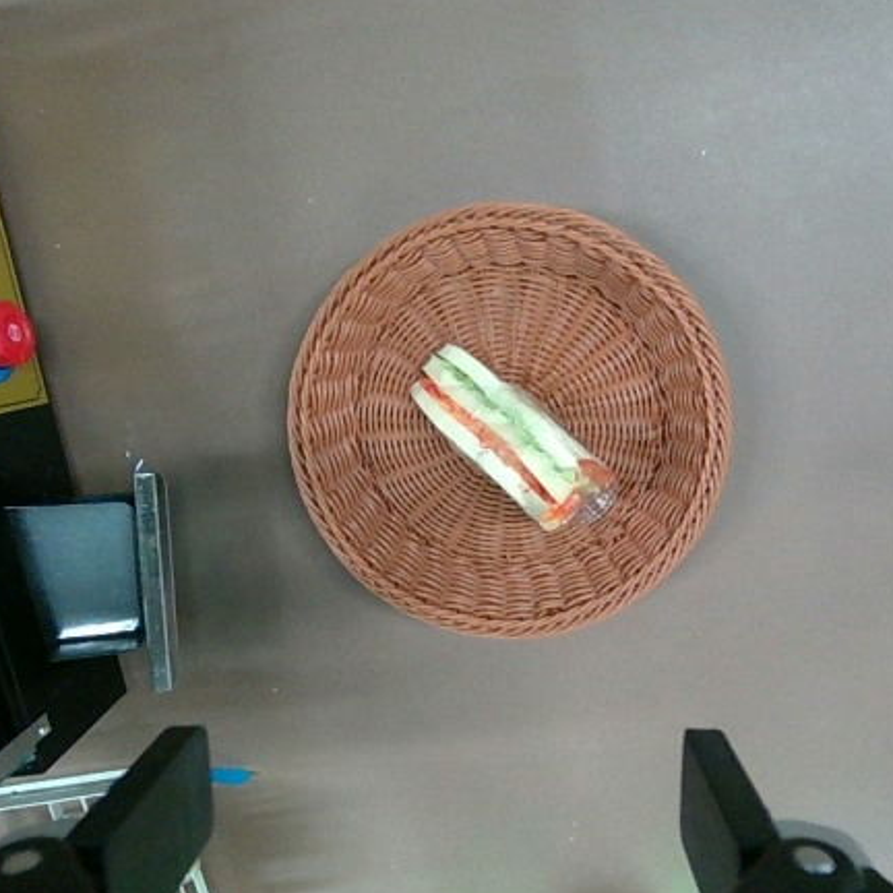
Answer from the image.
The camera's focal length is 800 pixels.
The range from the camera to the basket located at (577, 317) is 546 mm.
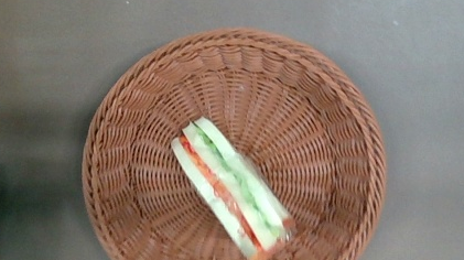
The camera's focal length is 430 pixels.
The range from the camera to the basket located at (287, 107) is 430 mm.
